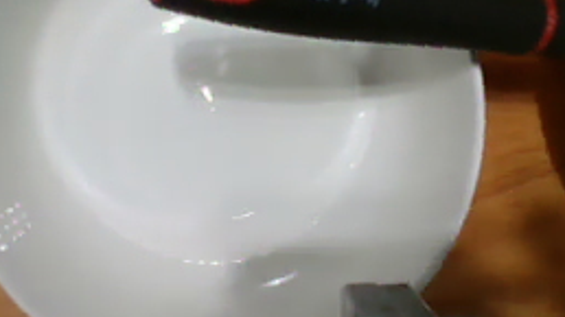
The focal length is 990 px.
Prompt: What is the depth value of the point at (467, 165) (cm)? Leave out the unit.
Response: 34.1

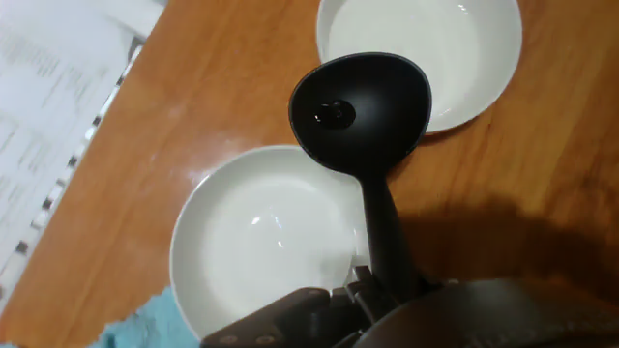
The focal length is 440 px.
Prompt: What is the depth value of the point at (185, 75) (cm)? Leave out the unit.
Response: 44.5

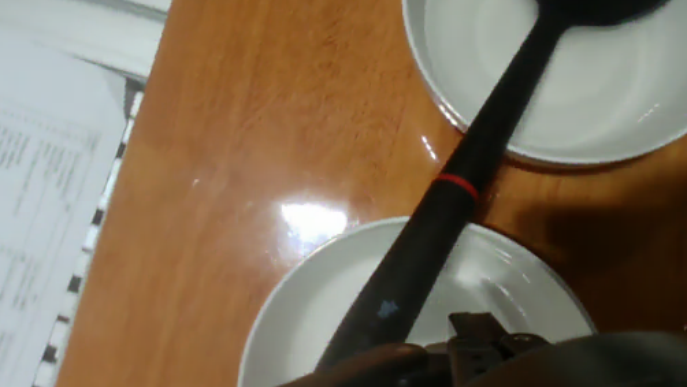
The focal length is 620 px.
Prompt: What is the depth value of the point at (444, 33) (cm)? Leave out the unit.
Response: 37.6

